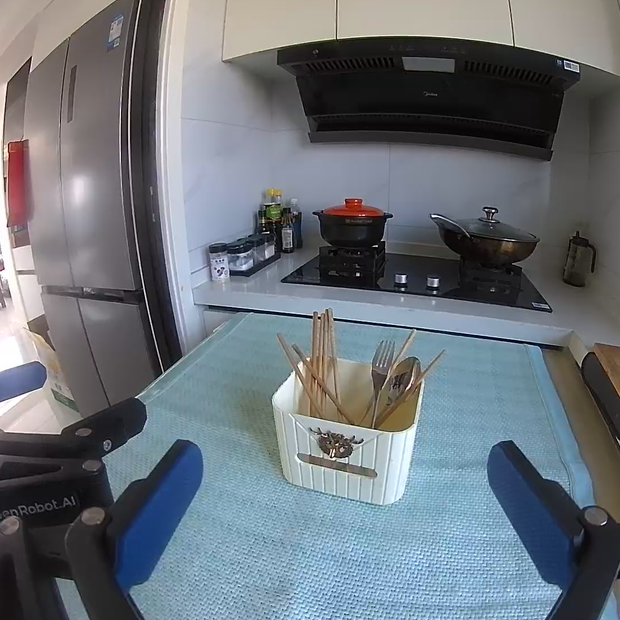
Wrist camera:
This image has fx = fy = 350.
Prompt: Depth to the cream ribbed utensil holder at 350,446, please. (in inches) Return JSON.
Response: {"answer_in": 13.9}

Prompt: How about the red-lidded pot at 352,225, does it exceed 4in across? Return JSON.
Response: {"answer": true}

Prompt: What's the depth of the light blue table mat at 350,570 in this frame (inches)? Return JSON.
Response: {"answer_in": 12.2}

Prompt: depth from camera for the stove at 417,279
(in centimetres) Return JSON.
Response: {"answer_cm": 98.9}

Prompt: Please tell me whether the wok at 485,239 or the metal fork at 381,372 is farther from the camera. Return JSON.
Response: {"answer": "wok"}

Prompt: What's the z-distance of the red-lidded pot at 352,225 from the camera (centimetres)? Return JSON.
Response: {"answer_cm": 99.1}

